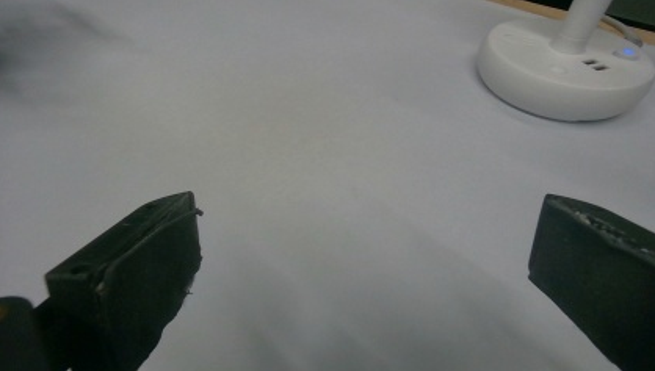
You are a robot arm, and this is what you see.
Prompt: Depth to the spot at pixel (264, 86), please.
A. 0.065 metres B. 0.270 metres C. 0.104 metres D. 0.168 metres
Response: B

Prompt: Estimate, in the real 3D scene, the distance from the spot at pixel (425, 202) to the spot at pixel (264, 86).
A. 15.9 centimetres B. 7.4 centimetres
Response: A

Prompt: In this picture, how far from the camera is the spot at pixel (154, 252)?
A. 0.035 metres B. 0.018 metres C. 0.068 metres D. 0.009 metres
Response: C

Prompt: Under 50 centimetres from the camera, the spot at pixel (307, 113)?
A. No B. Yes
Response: B

